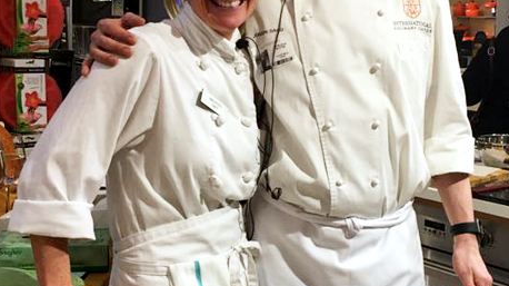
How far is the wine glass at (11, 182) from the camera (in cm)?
223.6
